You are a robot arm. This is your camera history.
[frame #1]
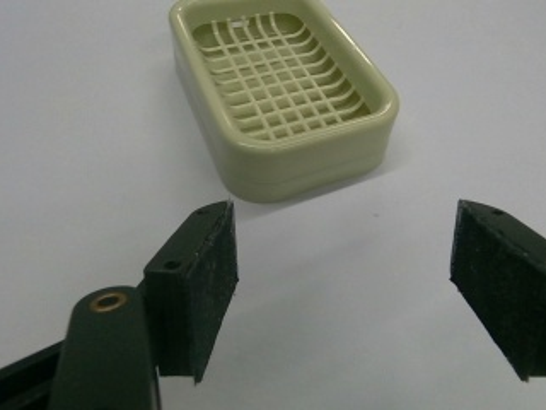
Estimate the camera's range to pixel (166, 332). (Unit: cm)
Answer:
The distance between the lens and pixel (166, 332) is 7.0 cm.
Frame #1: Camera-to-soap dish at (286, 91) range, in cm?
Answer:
The distance from the camera to the soap dish at (286, 91) is 18.7 cm.
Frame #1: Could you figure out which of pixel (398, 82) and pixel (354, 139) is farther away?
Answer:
Given pixel (398, 82) and pixel (354, 139), the farther one from the lens is pixel (398, 82).
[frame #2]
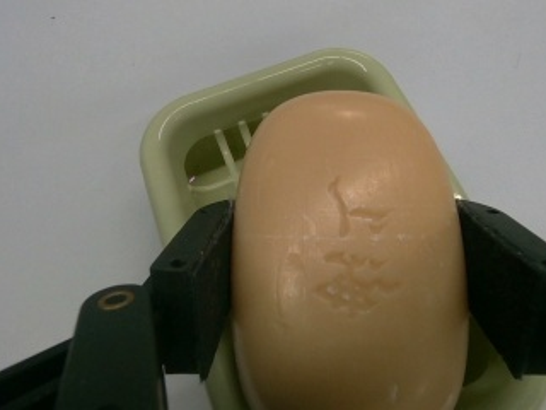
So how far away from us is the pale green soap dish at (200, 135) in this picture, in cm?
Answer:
The camera is separated from the pale green soap dish at (200, 135) by 12.6 cm.
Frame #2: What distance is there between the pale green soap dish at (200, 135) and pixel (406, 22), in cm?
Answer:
The pale green soap dish at (200, 135) and pixel (406, 22) sit about 11.2 cm from each other.
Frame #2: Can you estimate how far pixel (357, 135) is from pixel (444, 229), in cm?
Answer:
The distance of pixel (444, 229) from pixel (357, 135) is about 2.8 cm.
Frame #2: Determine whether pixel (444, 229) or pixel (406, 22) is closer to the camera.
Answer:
Looking at pixel (444, 229) and pixel (406, 22), the camera sits closer to pixel (444, 229).
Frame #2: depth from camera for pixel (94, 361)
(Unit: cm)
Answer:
From where the picture was taken, pixel (94, 361) is about 5.4 cm away.
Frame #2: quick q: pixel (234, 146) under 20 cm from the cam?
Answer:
Yes.
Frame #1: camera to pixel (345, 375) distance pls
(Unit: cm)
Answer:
Pixel (345, 375) is at a depth of 12.8 cm.
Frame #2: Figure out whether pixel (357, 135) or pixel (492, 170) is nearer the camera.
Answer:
Of pixel (492, 170) and pixel (357, 135), the camera is closer to pixel (357, 135).
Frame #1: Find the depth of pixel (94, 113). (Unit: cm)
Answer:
Measured from the camera, pixel (94, 113) is 19.6 cm away.
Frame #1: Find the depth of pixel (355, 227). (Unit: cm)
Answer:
From where the picture was taken, pixel (355, 227) is about 16.2 cm away.
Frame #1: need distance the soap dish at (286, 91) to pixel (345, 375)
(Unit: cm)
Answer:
As the crow flies, the soap dish at (286, 91) to pixel (345, 375) is 13.2 cm.
